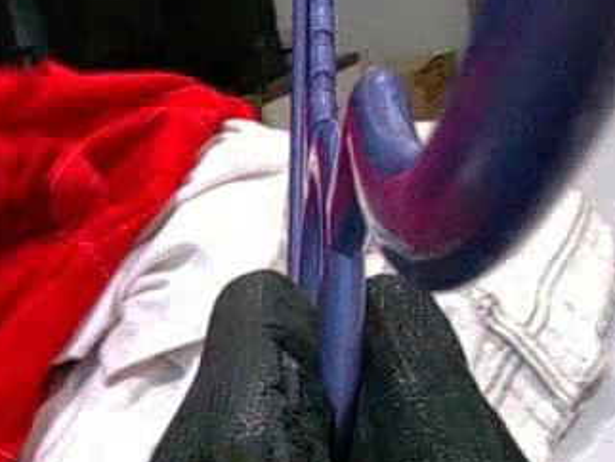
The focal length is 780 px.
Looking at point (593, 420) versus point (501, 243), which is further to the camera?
point (593, 420)

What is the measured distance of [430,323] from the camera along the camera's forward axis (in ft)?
0.262

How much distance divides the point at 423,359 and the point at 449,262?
21mm

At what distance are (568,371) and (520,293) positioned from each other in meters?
0.037

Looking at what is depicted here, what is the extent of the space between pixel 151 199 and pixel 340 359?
0.815 ft

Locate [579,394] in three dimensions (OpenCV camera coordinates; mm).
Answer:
(109, 66, 318)

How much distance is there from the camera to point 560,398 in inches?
12.19

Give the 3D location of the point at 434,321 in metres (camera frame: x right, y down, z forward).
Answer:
(0.013, 0.009, 0.081)

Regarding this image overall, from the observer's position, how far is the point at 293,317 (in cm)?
8.2

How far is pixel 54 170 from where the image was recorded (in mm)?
338

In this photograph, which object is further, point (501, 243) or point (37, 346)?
point (37, 346)

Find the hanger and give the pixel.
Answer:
[319, 231]

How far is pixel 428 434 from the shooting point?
66 mm

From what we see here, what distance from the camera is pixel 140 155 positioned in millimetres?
341

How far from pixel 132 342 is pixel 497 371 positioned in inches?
5.49

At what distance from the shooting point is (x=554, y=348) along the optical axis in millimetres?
320

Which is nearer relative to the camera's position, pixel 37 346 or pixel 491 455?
pixel 491 455

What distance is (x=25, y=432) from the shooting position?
0.283 m
